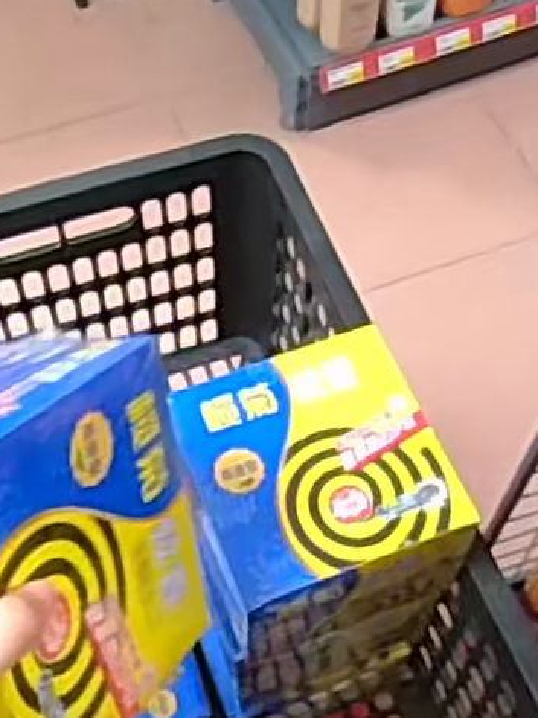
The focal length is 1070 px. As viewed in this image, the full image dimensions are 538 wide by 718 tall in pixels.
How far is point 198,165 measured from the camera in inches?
31.52

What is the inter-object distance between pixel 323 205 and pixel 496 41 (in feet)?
1.289

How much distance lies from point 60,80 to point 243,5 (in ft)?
1.125

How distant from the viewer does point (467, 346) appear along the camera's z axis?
1.562 meters

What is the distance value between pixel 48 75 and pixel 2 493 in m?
1.628

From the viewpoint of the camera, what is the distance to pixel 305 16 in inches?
63.67

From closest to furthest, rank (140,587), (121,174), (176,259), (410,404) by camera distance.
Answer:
(140,587) → (410,404) → (121,174) → (176,259)

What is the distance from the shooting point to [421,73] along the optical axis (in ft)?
5.551

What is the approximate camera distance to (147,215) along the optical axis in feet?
2.664

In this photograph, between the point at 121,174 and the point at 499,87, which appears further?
the point at 499,87

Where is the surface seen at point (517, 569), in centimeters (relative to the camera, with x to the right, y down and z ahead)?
(25.5, 21.5, 112.5)

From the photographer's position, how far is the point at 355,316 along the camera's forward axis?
719 mm

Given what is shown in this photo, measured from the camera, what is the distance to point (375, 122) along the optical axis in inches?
66.99

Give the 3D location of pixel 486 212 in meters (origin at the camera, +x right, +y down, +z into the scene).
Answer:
(0.328, -0.222, 1.617)

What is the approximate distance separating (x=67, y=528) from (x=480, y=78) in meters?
1.516

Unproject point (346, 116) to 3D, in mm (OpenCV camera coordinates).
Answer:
(123, -386, 1690)

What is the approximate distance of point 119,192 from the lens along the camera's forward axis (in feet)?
2.605

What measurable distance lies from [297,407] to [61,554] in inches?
9.69

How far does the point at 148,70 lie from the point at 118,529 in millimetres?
1547

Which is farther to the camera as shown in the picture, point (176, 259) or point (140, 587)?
point (176, 259)

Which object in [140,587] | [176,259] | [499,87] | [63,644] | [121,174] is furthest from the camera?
[499,87]

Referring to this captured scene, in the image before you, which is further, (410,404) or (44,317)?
(44,317)

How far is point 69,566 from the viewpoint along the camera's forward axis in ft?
1.253
